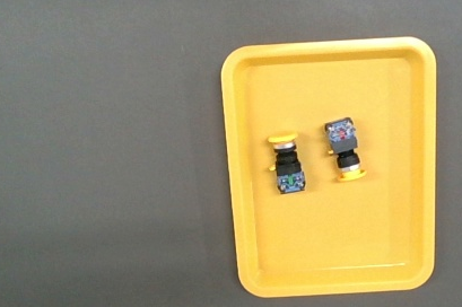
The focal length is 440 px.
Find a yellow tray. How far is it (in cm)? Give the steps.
Location: (352, 236)
Edge pixels: (327, 42), (340, 293)
Size in the image = √((340 - 327)² + (293 - 42)²) = 251 px
Real size ≈ 33.3 cm
Depth = focal length · real size / size in the image = 440 · 33.3 / 251 = 58.4 cm
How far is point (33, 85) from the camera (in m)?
0.577
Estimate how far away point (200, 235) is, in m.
0.614
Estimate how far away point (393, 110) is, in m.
0.574
